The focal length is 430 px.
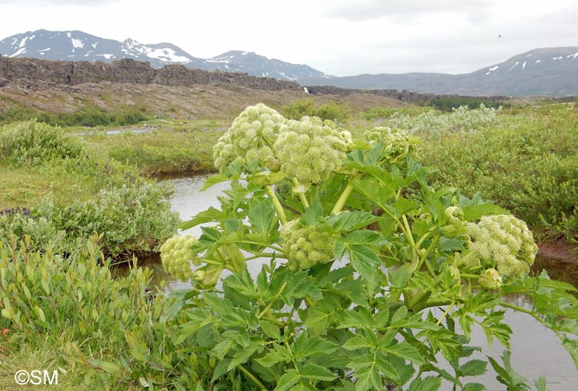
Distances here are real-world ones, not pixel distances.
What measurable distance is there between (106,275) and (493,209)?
4532mm

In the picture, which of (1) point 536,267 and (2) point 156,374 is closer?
(2) point 156,374

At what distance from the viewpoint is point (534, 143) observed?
11453 millimetres

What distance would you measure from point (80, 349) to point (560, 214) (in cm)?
912

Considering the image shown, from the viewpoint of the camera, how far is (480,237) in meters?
2.15

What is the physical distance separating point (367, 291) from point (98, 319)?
2.71m

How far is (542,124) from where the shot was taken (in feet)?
42.2

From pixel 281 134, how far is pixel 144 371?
2442 millimetres

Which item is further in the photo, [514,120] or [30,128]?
[514,120]

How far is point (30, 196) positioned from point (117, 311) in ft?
24.1

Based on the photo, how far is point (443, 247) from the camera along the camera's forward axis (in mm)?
2729

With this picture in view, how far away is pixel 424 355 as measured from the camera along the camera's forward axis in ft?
8.96

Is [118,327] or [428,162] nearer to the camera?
[118,327]

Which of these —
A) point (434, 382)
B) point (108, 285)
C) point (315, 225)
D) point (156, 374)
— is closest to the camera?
point (315, 225)

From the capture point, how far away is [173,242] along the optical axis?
2.69 metres

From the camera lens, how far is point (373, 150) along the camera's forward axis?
93.7 inches

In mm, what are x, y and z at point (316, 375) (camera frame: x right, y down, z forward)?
(142, 923, 2178)

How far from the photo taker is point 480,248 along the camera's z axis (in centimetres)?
212

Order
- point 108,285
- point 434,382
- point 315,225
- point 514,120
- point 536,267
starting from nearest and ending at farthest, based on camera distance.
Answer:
point 315,225, point 434,382, point 108,285, point 536,267, point 514,120

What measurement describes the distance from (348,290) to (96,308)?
2.96m

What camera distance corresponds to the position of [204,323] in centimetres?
242

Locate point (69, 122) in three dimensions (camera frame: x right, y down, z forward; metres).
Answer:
(-33.83, -11.28, 65.69)

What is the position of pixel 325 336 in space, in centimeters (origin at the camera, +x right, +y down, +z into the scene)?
(24, 90, 273)
